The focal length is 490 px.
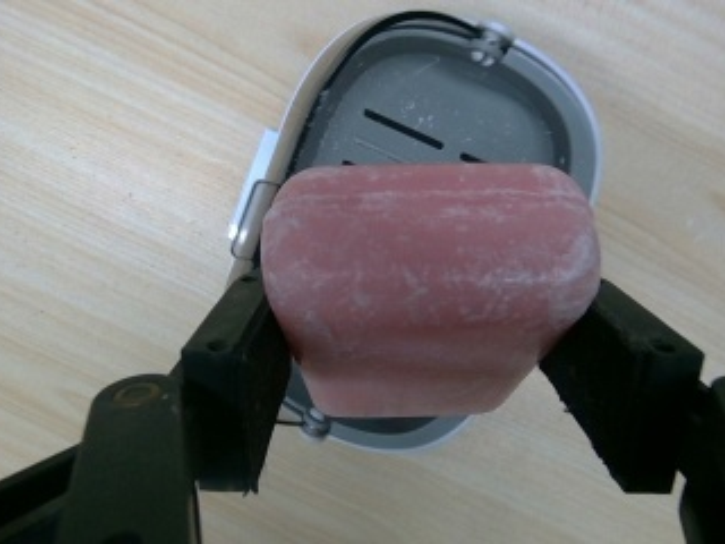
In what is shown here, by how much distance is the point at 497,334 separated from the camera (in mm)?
78

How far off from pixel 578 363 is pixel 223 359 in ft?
0.20

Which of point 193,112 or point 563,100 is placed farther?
point 193,112

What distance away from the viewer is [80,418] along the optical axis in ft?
0.73

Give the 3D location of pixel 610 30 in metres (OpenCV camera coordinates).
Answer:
(0.084, -0.081, 0.163)

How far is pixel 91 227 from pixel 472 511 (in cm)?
20.1

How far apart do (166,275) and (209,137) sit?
0.06m

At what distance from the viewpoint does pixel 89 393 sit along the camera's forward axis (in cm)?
22.0

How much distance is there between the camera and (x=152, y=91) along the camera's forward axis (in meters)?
0.18

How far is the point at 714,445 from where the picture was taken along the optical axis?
63 millimetres

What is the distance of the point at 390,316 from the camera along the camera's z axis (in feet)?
0.25

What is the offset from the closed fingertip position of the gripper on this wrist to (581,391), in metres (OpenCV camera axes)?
(0.026, 0.014, -0.028)

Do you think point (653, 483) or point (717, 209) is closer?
point (653, 483)

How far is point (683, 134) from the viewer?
0.17 meters

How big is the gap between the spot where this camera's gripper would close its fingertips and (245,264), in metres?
0.07

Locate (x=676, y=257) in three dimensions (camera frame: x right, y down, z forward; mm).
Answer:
(117, -5, 180)

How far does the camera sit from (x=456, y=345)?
0.08m

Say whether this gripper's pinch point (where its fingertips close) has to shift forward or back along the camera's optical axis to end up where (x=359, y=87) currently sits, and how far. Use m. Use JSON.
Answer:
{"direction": "forward", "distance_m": 0.036}

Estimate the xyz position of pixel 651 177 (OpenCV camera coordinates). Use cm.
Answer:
(10.4, -3.4, 17.3)

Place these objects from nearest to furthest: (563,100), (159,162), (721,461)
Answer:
(721,461) < (563,100) < (159,162)

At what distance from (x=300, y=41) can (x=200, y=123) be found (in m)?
0.05

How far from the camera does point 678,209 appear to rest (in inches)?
6.90

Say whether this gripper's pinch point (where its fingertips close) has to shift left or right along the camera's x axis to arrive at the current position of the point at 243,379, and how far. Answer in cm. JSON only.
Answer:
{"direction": "left", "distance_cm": 2.8}

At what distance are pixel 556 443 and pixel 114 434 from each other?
0.19m

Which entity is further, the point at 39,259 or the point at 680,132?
the point at 39,259

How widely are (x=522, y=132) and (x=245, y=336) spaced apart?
115mm

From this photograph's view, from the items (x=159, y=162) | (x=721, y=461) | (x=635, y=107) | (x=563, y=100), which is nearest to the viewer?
(x=721, y=461)
